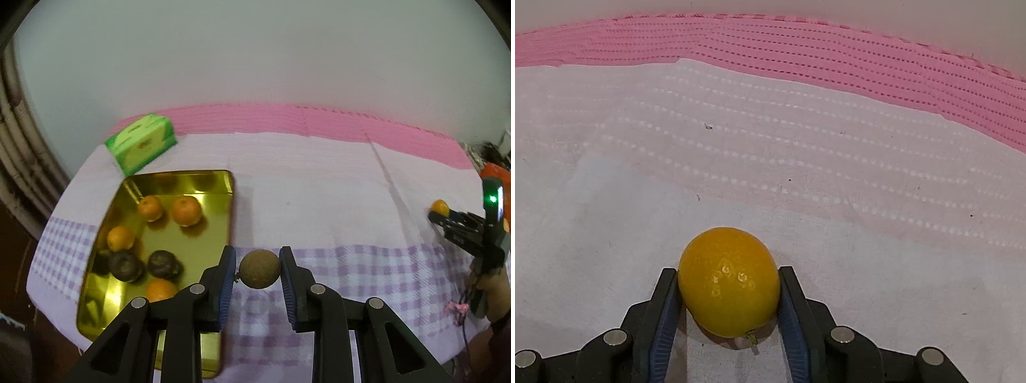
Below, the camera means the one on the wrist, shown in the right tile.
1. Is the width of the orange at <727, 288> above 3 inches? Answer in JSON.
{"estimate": false}
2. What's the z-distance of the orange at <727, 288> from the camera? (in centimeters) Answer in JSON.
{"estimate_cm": 9.2}
